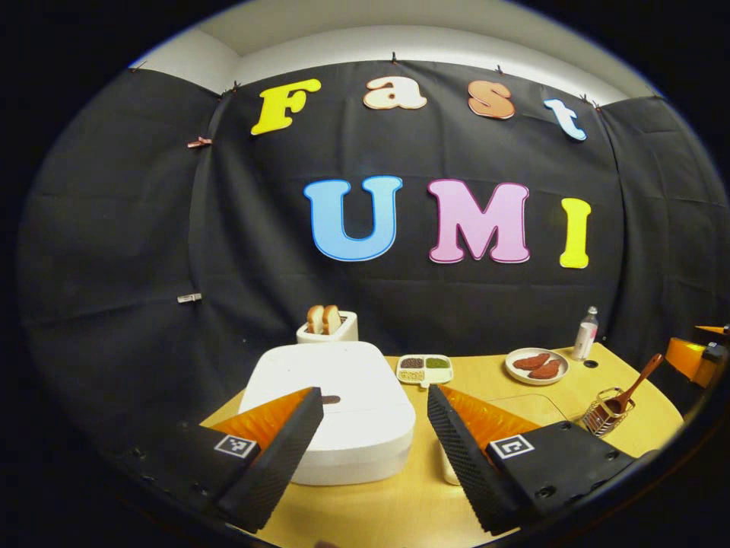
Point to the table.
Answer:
(394, 502)

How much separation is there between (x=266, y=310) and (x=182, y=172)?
2.371 ft

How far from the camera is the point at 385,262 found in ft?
2.499

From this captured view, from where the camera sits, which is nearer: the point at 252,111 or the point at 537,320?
the point at 537,320

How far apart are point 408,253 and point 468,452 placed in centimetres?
70.6

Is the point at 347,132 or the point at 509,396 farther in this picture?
the point at 347,132

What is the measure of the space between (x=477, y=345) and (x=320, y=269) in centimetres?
60.5

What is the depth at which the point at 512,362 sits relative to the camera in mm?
560

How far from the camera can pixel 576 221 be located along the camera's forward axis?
0.608 meters

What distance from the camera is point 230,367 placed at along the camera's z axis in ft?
2.687

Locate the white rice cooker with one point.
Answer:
[338, 407]

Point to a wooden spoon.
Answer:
[633, 386]

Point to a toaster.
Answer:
(342, 332)

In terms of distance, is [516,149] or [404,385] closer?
[404,385]

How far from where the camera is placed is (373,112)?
0.698m

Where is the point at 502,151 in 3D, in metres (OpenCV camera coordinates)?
(0.473, -0.490, 0.649)

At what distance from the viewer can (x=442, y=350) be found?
754mm

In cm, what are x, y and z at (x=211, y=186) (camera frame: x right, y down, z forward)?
(-60.8, -39.5, 76.3)

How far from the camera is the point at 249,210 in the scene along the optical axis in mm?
771

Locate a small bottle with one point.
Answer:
[585, 332]

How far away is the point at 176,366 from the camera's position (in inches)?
24.86

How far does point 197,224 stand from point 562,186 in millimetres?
1366

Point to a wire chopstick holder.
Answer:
[606, 415]
